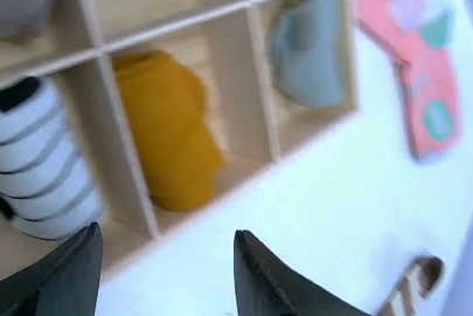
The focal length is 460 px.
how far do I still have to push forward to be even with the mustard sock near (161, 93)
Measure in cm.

Something like 11.1 cm.

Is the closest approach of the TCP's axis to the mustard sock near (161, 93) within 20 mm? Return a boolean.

false

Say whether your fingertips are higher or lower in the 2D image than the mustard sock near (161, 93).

In the 2D image, the fingertips appear lower than the mustard sock near (161, 93).

